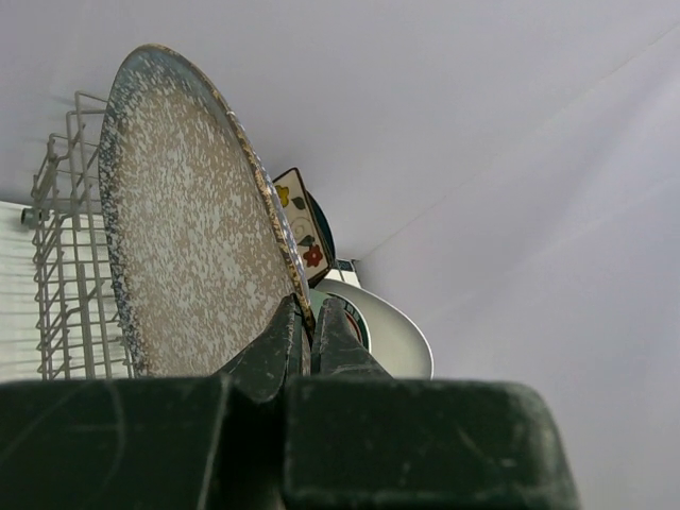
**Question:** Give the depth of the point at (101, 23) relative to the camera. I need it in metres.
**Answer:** 0.458

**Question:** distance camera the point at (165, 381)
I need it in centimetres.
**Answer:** 3.4

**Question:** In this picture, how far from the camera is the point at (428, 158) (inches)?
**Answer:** 34.9

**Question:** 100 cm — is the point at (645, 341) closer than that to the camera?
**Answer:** yes

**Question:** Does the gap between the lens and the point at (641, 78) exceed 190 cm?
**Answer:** no

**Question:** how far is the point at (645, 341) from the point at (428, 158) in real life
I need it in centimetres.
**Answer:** 52.9

